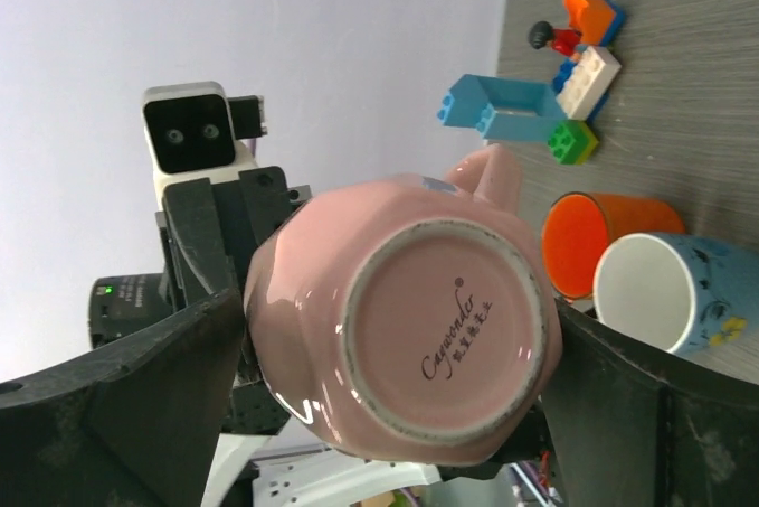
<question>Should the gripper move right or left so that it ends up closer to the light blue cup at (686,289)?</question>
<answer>right</answer>
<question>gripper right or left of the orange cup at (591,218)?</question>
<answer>left</answer>
